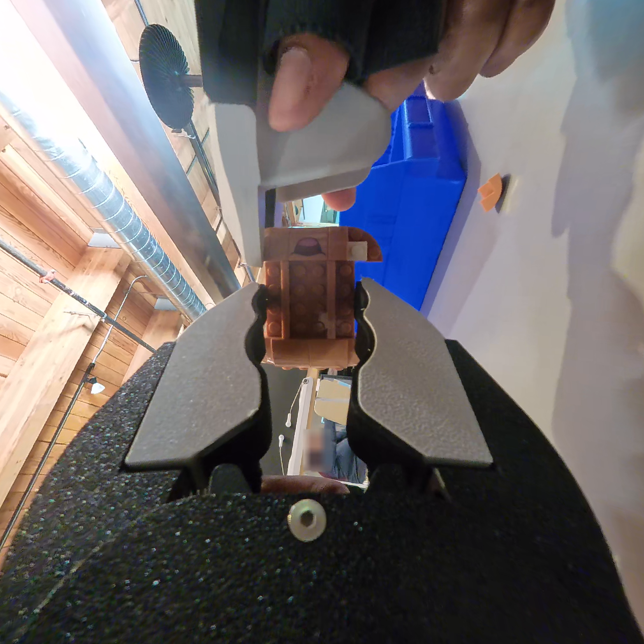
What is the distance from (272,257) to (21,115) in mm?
2282

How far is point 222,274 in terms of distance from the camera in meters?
3.875

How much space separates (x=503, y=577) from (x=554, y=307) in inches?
4.69

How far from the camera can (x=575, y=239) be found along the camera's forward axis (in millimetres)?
123

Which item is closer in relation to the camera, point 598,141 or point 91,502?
point 91,502

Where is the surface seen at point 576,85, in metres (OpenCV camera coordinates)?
(0.104, -0.099, 0.128)

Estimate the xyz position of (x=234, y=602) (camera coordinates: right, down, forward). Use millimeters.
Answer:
(-12, 37, 43)

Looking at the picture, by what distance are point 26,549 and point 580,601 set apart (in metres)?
0.084

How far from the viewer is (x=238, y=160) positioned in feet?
0.323

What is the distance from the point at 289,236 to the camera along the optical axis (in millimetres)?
128

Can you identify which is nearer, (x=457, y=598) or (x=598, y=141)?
(x=457, y=598)

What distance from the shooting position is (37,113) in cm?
151.3

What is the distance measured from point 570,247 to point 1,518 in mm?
3777

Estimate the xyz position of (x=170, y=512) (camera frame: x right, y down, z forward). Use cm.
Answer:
(-2.5, 3.0, 5.2)

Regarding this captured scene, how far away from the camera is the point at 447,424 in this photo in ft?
0.235

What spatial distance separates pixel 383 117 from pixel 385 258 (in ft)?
0.746

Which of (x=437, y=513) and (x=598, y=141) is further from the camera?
(x=598, y=141)

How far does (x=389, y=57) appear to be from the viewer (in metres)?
0.097

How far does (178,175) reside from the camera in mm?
2466

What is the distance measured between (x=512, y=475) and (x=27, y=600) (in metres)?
0.081

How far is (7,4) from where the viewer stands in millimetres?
1491
